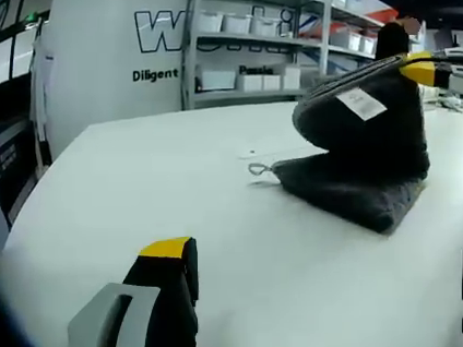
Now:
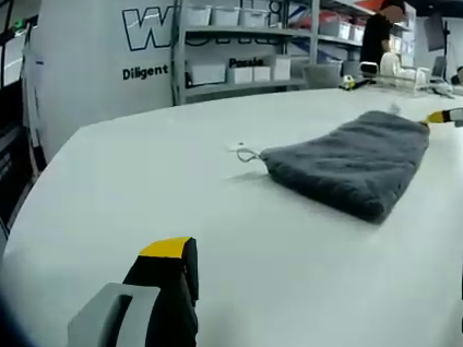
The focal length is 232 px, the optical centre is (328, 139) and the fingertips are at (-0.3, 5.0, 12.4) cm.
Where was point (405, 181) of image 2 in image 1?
[414, 195]
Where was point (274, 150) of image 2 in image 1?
[286, 162]
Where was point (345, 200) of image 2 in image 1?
[354, 211]
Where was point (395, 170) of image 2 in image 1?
[405, 184]
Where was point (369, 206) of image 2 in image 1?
[379, 219]
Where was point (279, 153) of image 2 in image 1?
[290, 164]
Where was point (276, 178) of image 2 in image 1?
[286, 188]
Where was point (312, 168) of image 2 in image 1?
[322, 179]
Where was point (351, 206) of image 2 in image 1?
[359, 218]
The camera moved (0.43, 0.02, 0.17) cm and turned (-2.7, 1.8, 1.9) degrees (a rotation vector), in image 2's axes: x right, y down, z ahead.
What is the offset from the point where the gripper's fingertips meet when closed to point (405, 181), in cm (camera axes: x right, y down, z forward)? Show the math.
In image 1: (414, 195)
Lens distortion: small
Without the rotation = (414, 195) rotated by (2.7, -1.8, -1.9) degrees = (407, 180)
Disparity in x = 407 - 405 = 2 px, too small to triangulate
Estimated depth ≈ 29.1 cm
Right of the camera ≈ 10.2 cm
Down from the camera ≈ 5.5 cm
From the fingertips = (right, down, depth) - fingertips = (10.2, 5.5, 29.1) - (-0.3, 5.0, 12.4) = (10.5, 0.5, 16.7) cm
Is that point where the fingertips would close? no
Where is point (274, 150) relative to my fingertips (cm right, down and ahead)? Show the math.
In image 1: (286, 162)
Lens distortion: small
Without the rotation = (286, 162) rotated by (2.7, -1.8, -1.9) degrees = (279, 153)
Disparity in x = 279 - 274 = 5 px, too small to triangulate
Estimated depth ≈ 31.3 cm
Right of the camera = (x - centre x) · depth / focal length = (274 - 328) · 31.3 / 232 = -7.3 cm
Down from the camera = (y - centre y) · depth / focal length = (150 - 139) · 31.3 / 232 = 1.5 cm
From the fingertips = (right, down, depth) - fingertips = (-7.3, 1.5, 31.3) - (-0.3, 5.0, 12.4) = (-7.0, -3.5, 18.9) cm
Is that point where the fingertips would close? no
